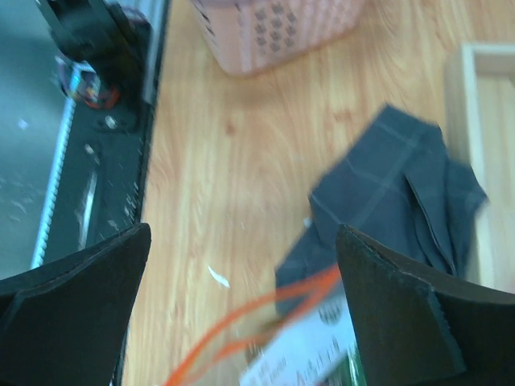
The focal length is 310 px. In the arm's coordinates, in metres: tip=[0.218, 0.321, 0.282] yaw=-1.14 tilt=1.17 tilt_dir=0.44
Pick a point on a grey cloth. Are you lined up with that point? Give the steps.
Grey cloth: pixel (397, 188)
Spot straight below the gripper: (253, 268)
Error right in the image ~ 0.183 m
Error up in the image ~ 0.093 m
Image right, in the arm's axes = (cos(yaw), sin(yaw)) = (cos(-1.14), sin(-1.14)) = (0.418, -0.909)
Image up, in the arm's axes = (-sin(yaw), cos(yaw)) = (0.909, 0.418)
Move = error right * image right + error up * image up = 0.183 * (0.418, -0.909) + 0.093 * (0.909, 0.418) = (0.161, -0.127) m
New position = tip + move = (0.218, 0.321) + (0.161, -0.127) = (0.379, 0.194) m
Length of the move = sqrt(0.161**2 + (-0.127)**2) = 0.205 m
Lined up (within 0.02 m)? 0.205 >= 0.02, so no
